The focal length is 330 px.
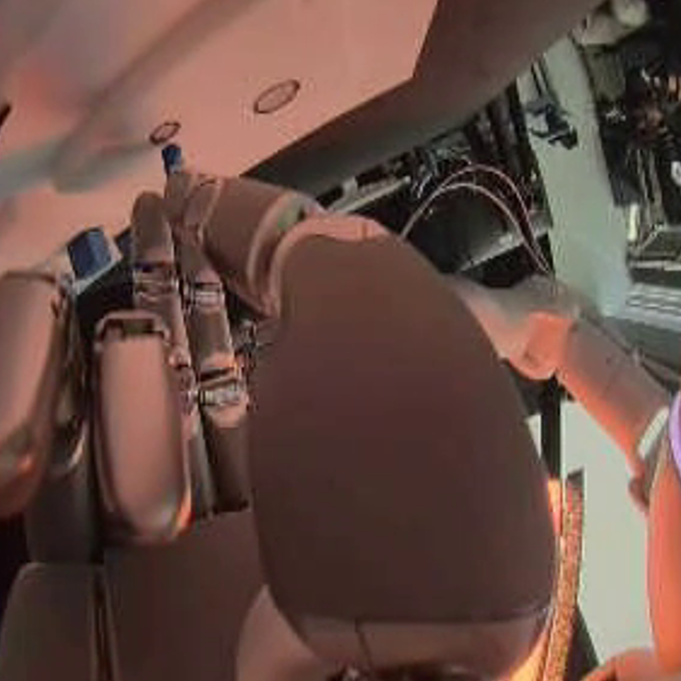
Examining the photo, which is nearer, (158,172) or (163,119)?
(163,119)

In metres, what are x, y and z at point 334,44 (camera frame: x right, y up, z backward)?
(0.002, 0.096, -0.113)

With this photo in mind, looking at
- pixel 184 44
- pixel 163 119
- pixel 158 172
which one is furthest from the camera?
pixel 158 172

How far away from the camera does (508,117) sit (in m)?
0.54

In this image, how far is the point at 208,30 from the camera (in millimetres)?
67

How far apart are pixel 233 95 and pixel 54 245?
0.12 metres

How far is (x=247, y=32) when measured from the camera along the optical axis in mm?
77

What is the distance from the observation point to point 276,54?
9.7 centimetres

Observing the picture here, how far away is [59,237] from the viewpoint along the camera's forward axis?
122mm

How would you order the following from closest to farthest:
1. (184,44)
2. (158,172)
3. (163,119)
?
(184,44) < (163,119) < (158,172)

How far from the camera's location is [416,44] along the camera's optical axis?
6.01 inches

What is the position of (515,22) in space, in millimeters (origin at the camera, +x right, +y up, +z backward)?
(135, 174, -177)

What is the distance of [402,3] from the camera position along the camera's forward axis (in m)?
0.11

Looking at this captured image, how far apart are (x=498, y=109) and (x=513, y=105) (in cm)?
3.8

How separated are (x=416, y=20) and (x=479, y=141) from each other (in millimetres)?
577

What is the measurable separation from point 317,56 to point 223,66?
0.155 ft

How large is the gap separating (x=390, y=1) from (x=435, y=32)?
0.07 m

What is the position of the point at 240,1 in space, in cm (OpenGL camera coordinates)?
(-2.3, 7.1, -6.4)

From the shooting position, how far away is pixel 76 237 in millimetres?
130

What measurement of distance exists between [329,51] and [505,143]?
582 mm

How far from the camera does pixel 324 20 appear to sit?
3.67 inches
